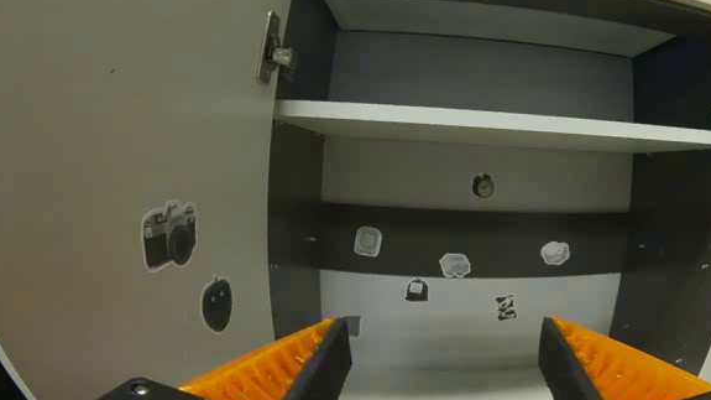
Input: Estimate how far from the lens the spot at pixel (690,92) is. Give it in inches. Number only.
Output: 13.3
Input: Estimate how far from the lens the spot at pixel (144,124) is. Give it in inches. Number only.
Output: 6.4
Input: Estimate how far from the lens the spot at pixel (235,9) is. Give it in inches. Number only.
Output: 8.6
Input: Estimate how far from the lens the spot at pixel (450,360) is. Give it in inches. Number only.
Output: 24.4
